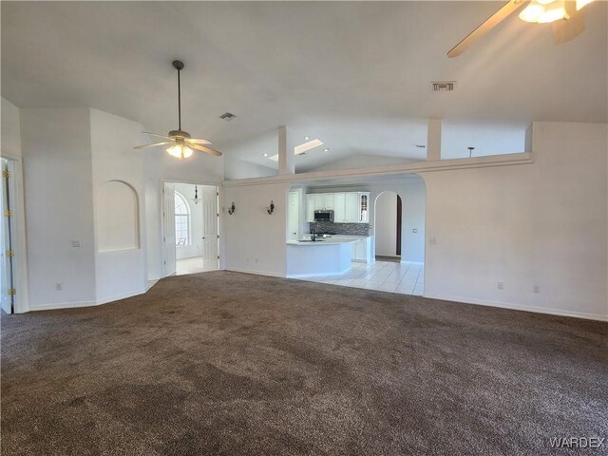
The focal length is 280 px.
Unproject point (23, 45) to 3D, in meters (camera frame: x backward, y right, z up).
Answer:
(-3.03, -3.08, 2.01)

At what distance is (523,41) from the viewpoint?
2643 millimetres

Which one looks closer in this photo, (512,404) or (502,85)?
(512,404)

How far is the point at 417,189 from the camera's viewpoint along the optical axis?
8.93 metres

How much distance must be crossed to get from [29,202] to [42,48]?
2334mm

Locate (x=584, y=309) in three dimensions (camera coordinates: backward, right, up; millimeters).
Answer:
(-4090, 4156, -1203)

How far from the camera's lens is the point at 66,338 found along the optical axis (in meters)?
3.35

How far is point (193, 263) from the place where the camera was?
8914mm

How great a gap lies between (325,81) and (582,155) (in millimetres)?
3891

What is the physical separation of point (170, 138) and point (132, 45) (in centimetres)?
107

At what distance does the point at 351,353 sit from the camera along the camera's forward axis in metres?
2.98

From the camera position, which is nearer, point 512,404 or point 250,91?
point 512,404

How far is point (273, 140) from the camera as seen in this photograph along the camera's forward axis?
7043 millimetres

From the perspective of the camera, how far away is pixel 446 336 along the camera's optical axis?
342 centimetres

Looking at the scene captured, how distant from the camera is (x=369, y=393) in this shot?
230cm

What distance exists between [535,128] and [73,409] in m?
6.40

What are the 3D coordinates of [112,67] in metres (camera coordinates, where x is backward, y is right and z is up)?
(-3.56, -2.46, 2.06)

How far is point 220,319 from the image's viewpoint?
397 cm

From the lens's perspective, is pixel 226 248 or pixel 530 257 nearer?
pixel 530 257

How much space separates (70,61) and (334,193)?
7.54m

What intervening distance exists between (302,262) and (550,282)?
15.2 feet

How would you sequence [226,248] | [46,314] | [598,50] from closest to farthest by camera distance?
[598,50] → [46,314] → [226,248]

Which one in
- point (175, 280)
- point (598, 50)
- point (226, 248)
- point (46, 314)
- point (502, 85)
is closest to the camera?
point (598, 50)
